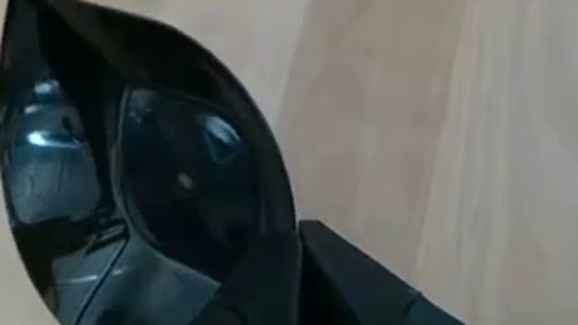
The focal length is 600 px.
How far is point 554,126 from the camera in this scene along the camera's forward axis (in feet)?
0.58

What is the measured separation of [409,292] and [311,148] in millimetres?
102

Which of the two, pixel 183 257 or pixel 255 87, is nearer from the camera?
pixel 183 257

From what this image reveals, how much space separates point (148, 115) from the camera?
0.394 feet

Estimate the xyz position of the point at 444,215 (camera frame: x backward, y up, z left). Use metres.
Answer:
(-0.171, -0.014, -0.042)

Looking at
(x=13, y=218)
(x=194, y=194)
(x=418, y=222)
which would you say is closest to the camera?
(x=194, y=194)

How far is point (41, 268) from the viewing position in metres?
0.14

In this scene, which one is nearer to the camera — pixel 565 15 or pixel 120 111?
pixel 120 111

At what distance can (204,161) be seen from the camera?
11.9 centimetres

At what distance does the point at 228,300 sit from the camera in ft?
0.25

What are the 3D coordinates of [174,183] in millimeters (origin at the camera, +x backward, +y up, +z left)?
(-122, -4, 24)

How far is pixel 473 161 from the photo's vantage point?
175mm

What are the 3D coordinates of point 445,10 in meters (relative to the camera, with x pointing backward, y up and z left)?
(-0.188, 0.047, -0.048)

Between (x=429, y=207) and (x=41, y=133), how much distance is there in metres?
0.10

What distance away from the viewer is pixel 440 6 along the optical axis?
0.620 ft

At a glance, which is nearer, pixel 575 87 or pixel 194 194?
pixel 194 194

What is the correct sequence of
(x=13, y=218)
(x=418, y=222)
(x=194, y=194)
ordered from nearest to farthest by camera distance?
(x=194, y=194)
(x=13, y=218)
(x=418, y=222)

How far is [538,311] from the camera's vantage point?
163mm

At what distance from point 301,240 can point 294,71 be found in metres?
0.10

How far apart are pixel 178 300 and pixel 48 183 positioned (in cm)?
4.1

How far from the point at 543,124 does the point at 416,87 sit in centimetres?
3.7

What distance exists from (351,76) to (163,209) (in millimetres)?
82

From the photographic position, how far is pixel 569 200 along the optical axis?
0.561 ft
